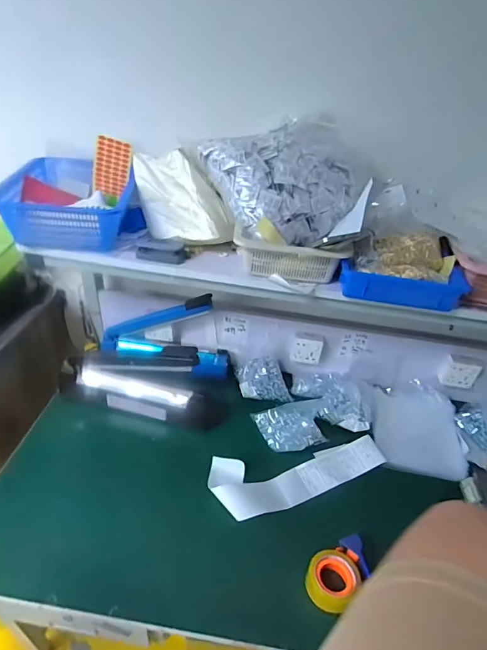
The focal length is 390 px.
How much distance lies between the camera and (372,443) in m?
1.01

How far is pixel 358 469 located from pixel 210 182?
2.505 ft

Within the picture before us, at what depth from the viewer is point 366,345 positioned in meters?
1.15

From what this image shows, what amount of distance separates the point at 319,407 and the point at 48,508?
71.9 centimetres

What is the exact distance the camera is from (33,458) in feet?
3.03

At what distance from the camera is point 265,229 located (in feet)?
2.65

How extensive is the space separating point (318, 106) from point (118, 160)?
0.73m

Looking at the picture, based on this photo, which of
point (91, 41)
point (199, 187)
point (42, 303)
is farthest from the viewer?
point (91, 41)

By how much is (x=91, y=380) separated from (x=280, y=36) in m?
1.22

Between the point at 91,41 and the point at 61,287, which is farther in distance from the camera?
the point at 91,41

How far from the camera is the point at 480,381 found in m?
1.10

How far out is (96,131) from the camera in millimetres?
1693

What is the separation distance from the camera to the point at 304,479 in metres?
0.93

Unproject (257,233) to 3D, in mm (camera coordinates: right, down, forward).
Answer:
(27, -179, 809)

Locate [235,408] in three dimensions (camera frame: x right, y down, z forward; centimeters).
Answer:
(-2.1, 23.5, 108.8)

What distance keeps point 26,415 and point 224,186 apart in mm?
949

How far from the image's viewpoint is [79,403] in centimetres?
107.6

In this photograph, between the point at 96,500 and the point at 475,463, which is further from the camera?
the point at 475,463

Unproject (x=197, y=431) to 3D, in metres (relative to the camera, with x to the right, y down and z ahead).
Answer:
(-0.120, 0.279, 1.006)

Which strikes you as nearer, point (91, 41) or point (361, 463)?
point (361, 463)

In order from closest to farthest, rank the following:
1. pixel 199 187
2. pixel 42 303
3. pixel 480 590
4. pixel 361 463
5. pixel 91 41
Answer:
1. pixel 480 590
2. pixel 199 187
3. pixel 361 463
4. pixel 42 303
5. pixel 91 41

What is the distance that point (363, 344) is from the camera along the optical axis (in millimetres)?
1148

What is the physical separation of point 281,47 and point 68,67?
0.82 m
